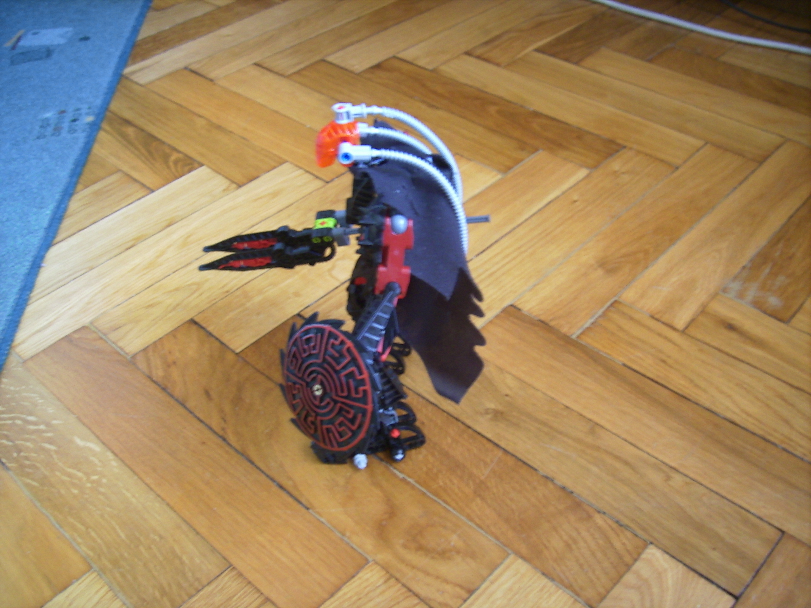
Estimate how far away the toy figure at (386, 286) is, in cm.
45.7
